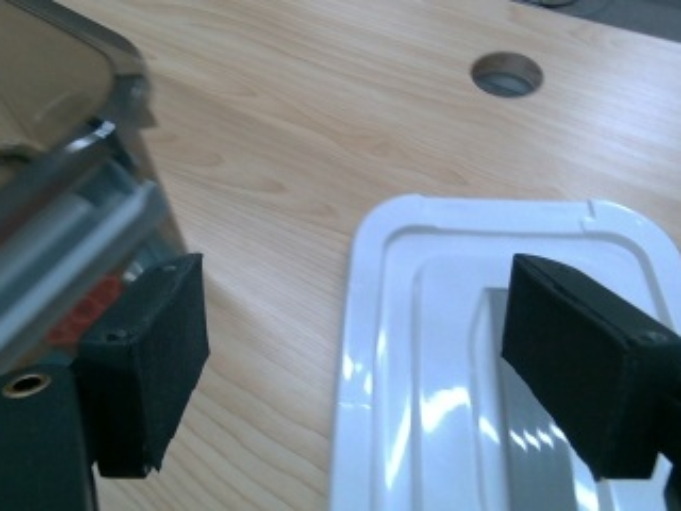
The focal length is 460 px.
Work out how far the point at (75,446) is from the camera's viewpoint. Roughly 52 mm
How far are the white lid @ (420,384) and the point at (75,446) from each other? Roughly 181 mm
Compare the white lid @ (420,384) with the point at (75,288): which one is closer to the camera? The point at (75,288)
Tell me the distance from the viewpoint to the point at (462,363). Roughly 220 mm
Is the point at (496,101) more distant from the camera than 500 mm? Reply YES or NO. NO
